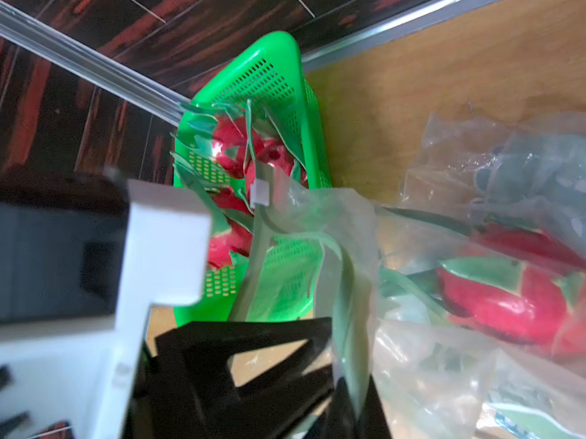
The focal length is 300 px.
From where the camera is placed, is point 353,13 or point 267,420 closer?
point 267,420

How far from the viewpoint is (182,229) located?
9.1cm

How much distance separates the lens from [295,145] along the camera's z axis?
1.216 ft

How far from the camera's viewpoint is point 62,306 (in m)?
0.09

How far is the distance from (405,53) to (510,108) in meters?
0.17

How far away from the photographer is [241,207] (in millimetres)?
422

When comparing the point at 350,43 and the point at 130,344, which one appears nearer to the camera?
the point at 130,344

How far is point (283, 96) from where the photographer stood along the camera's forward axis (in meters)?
0.51

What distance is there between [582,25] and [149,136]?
816 mm

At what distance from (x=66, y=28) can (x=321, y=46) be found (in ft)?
1.51

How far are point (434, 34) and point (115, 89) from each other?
65.7cm

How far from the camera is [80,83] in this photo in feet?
2.26

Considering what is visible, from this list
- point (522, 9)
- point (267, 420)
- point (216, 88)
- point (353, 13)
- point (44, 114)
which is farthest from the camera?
point (44, 114)

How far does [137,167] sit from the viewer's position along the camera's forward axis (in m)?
0.76

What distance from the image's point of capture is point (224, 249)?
421mm

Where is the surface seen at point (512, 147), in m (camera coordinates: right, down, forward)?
(0.228, -0.070, 0.274)

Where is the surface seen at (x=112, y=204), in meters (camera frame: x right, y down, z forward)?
(-0.044, -0.004, 0.084)

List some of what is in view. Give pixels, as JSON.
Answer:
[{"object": "small white slider", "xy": [259, 192]}]
